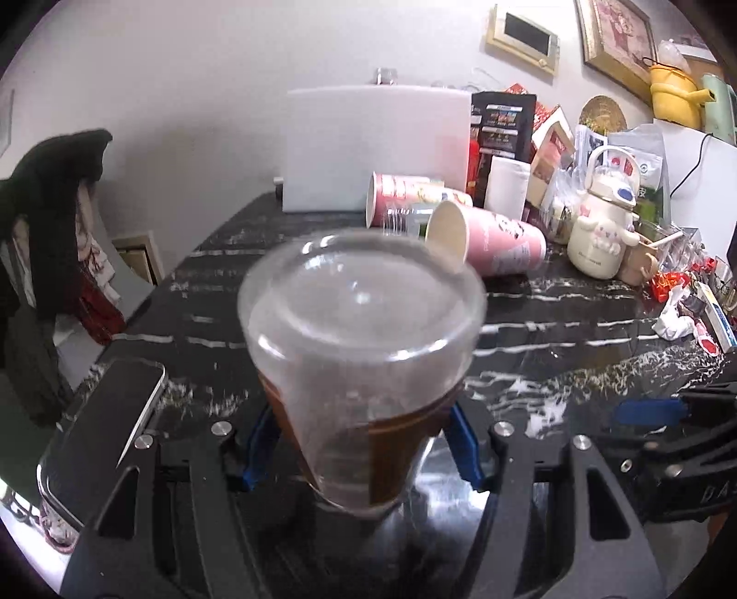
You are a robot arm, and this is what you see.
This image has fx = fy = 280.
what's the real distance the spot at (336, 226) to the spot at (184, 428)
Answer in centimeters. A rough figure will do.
38
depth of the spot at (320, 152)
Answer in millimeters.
482
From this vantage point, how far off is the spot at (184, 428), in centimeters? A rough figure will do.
14
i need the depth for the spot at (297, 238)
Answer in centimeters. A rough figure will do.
41
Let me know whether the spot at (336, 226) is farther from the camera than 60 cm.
No.
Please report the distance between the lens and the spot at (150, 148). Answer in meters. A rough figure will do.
0.61
